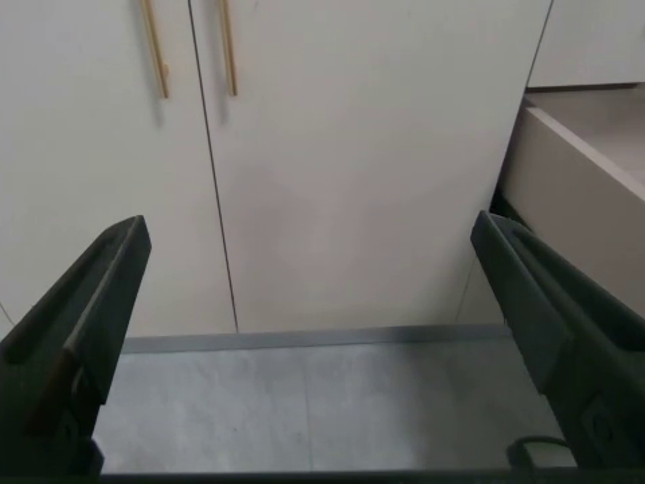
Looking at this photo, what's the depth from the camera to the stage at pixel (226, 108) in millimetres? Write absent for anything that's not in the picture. absent
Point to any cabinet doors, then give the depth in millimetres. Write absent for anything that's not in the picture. (321, 160), 618 mm
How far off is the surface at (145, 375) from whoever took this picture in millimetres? 857 mm
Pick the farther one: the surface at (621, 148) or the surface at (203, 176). the surface at (621, 148)
